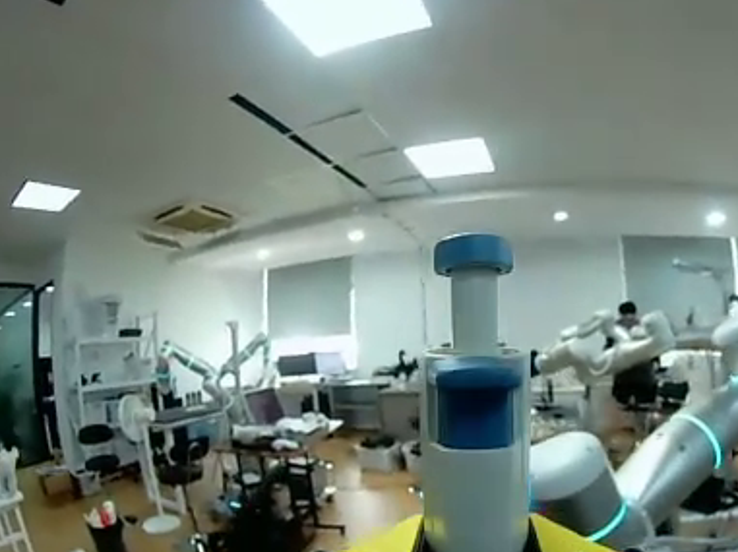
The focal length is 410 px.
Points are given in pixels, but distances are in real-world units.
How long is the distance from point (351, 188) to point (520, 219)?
1.883 meters

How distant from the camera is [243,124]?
2505 millimetres

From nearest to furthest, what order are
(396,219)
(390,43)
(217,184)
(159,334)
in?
(390,43) → (217,184) → (396,219) → (159,334)

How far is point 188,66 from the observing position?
1.821 m

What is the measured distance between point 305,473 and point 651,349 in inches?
91.81

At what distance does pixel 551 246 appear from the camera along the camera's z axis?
4.860 meters

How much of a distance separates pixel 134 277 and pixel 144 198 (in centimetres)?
173.9

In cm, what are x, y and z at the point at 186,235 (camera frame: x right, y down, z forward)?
(-221.9, -57.9, 464.6)

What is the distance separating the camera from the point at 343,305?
5.898 metres

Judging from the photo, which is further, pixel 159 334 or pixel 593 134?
pixel 159 334

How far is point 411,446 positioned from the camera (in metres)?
3.474

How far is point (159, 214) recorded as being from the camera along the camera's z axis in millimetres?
3843

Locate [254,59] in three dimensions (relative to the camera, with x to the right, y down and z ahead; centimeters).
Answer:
(-64.8, -113.5, 187.3)

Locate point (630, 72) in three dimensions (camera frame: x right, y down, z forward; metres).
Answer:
(1.302, -1.225, 1.744)

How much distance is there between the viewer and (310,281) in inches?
243.22

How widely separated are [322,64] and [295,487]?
8.791 feet

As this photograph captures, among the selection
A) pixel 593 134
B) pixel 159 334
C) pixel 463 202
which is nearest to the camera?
pixel 593 134

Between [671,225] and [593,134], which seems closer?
[593,134]

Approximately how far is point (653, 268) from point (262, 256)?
17.011 feet

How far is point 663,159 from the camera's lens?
8.684 ft

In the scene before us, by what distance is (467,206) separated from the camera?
397.9 cm

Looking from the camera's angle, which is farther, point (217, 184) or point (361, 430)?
point (361, 430)

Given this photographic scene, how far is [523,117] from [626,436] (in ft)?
11.769
